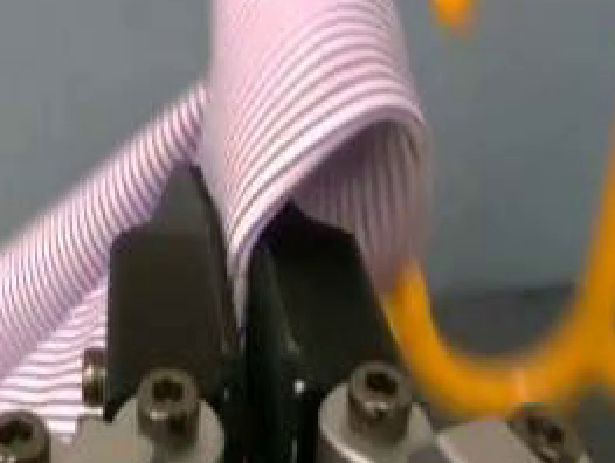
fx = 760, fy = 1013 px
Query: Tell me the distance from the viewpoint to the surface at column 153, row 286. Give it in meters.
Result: 0.111 m
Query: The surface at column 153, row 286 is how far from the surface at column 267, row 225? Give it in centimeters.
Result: 2.2 cm
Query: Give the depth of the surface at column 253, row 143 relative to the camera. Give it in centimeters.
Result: 12.7 cm
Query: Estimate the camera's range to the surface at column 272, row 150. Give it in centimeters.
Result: 12.5 cm
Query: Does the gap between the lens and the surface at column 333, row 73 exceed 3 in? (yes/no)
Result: yes
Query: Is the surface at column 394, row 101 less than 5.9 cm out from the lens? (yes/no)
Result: no
